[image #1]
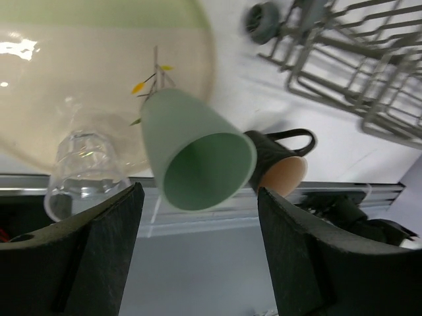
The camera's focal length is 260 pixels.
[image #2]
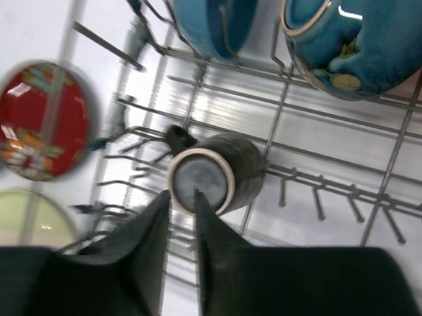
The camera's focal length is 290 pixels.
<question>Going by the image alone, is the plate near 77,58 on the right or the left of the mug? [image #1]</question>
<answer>Left.</answer>
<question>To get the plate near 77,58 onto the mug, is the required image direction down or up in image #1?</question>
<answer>Down.</answer>
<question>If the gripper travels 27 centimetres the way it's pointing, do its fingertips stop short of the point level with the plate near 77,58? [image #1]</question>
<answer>No.</answer>
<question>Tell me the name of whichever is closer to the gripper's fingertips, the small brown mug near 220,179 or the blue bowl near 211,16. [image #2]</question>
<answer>The small brown mug.</answer>
